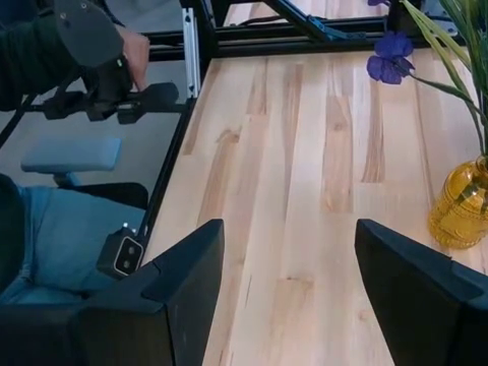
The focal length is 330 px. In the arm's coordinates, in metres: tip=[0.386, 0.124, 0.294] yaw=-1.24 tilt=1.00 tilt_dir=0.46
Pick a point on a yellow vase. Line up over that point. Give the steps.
Yellow vase: at (475, 202)
Going straight down, the gripper lands at: (331, 363)
Error right in the image ≈ 0.154 m
Error up in the image ≈ 0.124 m
Image right, in the arm's axes = (cos(yaw), sin(yaw)) = (cos(-1.24), sin(-1.24)) = (0.325, -0.946)
Image up, in the arm's axes = (-sin(yaw), cos(yaw)) = (0.946, 0.325)
Move = error right × image right + error up × image up = 0.154 × (0.325, -0.946) + 0.124 × (0.946, 0.325) = (0.167, -0.105) m
New position = tip + move = (0.386, 0.124) + (0.167, -0.105) = (0.553, 0.019) m
Distance to move = √(0.167² + (-0.105)²) = 0.197 m
Already lined up (within 0.02 m)? 0.197 ≥ 0.02, so no
